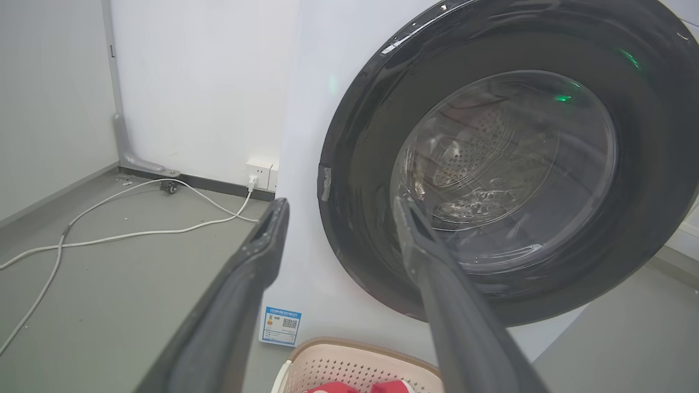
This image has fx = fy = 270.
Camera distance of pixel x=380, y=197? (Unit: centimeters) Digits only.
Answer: 37.4
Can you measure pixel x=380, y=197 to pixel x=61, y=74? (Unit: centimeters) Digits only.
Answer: 98.6
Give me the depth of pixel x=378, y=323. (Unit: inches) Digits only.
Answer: 20.6
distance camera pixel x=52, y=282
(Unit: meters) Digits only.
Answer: 0.618
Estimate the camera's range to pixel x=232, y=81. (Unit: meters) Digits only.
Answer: 0.913
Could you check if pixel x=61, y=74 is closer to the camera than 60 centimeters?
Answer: no
